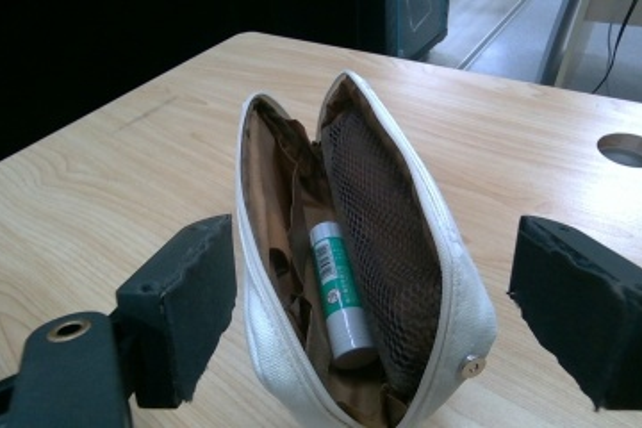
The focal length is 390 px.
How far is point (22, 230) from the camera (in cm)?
33.7
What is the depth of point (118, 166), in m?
0.39
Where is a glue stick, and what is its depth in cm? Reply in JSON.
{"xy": [353, 352], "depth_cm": 21.1}
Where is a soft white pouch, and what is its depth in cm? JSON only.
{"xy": [352, 177], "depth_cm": 23.7}
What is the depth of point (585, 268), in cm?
7.2
